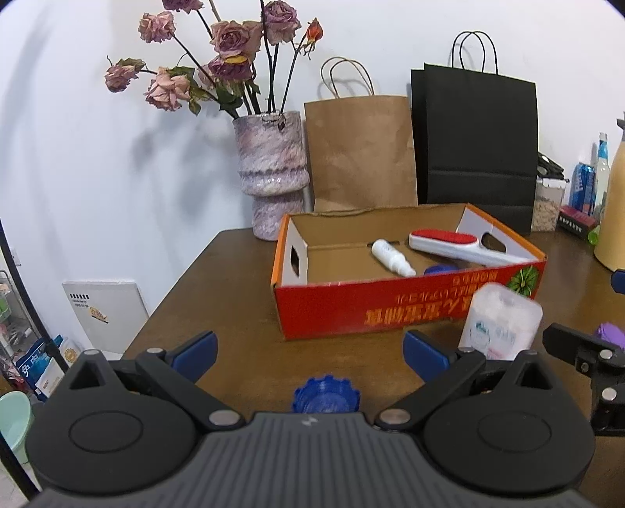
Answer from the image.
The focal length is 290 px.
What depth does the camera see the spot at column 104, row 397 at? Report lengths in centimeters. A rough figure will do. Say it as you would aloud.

six centimetres

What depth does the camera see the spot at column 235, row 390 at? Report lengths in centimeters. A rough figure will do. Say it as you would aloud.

twenty-five centimetres

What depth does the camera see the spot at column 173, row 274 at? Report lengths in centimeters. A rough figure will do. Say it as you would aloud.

seventy-six centimetres

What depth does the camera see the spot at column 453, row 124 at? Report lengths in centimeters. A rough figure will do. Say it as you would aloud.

forty-four centimetres

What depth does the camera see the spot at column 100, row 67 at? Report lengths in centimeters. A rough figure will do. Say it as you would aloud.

forty-nine centimetres

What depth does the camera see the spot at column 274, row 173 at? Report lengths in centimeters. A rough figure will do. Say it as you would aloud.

forty-nine centimetres

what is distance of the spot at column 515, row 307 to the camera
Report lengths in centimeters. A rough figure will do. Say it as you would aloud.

nineteen centimetres

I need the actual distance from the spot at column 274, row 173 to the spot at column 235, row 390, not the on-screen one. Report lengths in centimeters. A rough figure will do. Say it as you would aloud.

thirty-six centimetres

